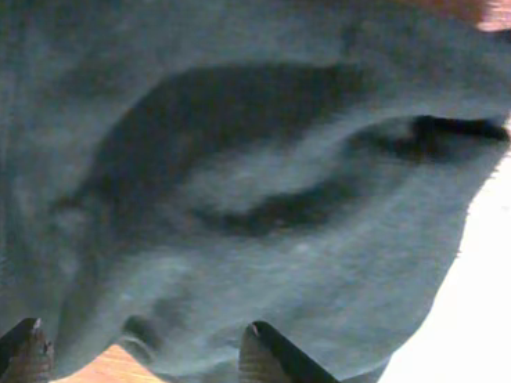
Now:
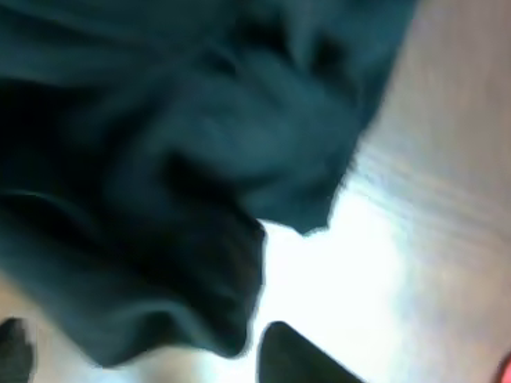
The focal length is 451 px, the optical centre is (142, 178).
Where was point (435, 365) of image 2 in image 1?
out of view
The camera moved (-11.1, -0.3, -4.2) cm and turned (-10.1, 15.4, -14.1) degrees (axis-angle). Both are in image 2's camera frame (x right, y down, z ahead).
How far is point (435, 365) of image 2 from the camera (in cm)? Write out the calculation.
In image 1: out of view, so can't triangulate
Depth: about 30.4 cm
